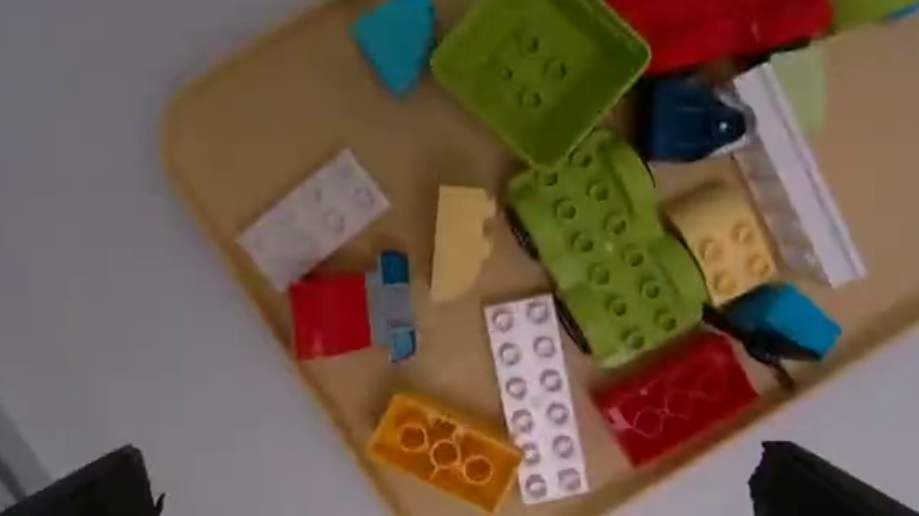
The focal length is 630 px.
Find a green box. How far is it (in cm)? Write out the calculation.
Position in the image: (539, 59)
Edge pixels: (478, 0), (602, 120)
Apparent size = √((602 - 478)² + (120 - 0)²) = 173 px
Actual size ≈ 6.5 cm
Depth = focal length · actual size / apparent size = 630 · 6.5 / 173 = 23.7 cm
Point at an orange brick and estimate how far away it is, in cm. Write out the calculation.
Position in the image: (445, 452)
Edge pixels: (381, 419), (513, 480)
Apparent size = √((513 - 381)² + (480 - 419)²) = 145 px
Actual size ≈ 6.5 cm
Depth = focal length · actual size / apparent size = 630 · 6.5 / 145 = 28.2 cm
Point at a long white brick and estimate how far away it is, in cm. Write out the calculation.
Position in the image: (536, 400)
Edge pixels: (516, 301), (558, 499)
Apparent size = √((558 - 516)² + (499 - 301)²) = 202 px
Actual size ≈ 9.6 cm
Depth = focal length · actual size / apparent size = 630 · 9.6 / 202 = 29.9 cm
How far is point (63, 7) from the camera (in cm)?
27.7
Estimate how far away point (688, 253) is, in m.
0.278
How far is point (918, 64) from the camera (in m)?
0.289
